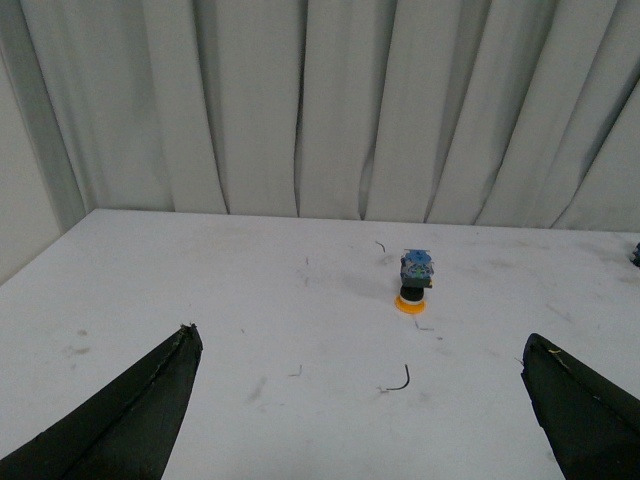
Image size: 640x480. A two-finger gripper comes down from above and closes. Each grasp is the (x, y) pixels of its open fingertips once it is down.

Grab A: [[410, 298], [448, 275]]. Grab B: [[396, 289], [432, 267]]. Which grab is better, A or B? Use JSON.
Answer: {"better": "B", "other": "slips"}

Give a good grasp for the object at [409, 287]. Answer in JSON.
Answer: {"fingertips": [[390, 271], [440, 281]]}

